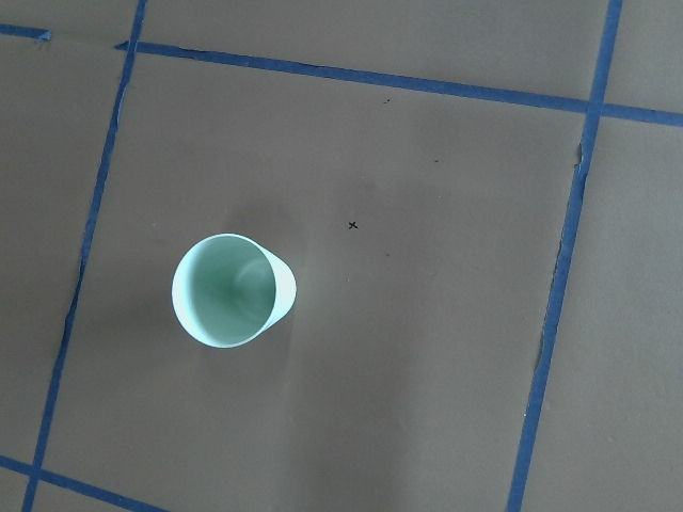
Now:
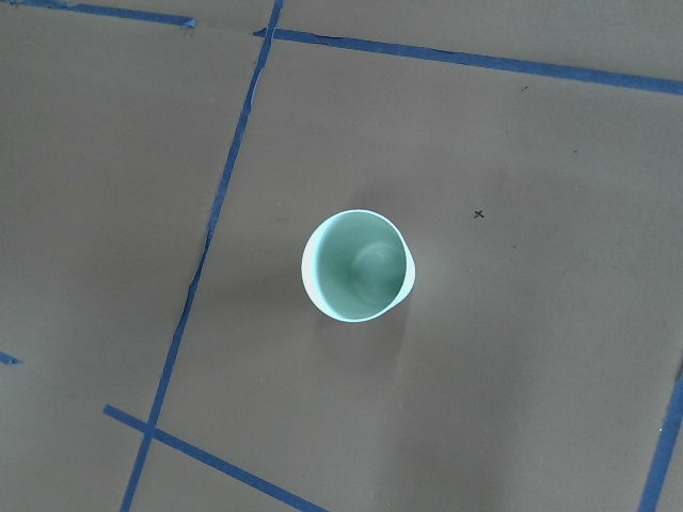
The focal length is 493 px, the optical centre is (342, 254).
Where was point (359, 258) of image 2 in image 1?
[240, 276]
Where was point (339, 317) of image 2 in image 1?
[216, 343]
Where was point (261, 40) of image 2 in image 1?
[124, 53]
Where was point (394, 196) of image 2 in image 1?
[271, 212]
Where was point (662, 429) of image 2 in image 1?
[526, 414]
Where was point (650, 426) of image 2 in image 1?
[515, 412]
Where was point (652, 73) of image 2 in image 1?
[499, 84]
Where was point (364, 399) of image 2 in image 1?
[255, 416]
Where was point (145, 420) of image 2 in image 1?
[30, 462]
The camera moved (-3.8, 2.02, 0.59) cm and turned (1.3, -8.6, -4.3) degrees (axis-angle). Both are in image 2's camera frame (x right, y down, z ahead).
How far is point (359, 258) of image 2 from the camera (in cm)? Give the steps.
Match in image 1: (240, 276)
Lens distortion: small
Without the rotation = (240, 276) rotated by (-1.3, 8.6, 4.3) degrees = (314, 282)
Shift in x = 314 - 359 = -45 px
Pixels from centre = 314 - 342 = -28 px
Depth = (focal length * move right - pixels from centre * move ahead) / shift = (493 * (-3.8) - (-28) * 0.59) / (-45) = (-1873.4 - (-16.52)) / (-45) = -1856.88 / (-45) = 41.3 cm
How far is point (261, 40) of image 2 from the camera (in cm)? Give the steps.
Match in image 1: (124, 53)
Lens distortion: small
Without the rotation = (124, 53) rotated by (-1.3, 8.6, 4.3) degrees = (223, 63)
Shift in x = 223 - 261 = -38 px
Pixels from centre = 223 - 342 = -119 px
Depth = (focal length * move right - pixels from centre * move ahead) / shift = (493 * (-3.8) - (-119) * 0.59) / (-38) = (-1873.4 - (-70.21)) / (-38) = -1803.19 / (-38) = 47.5 cm
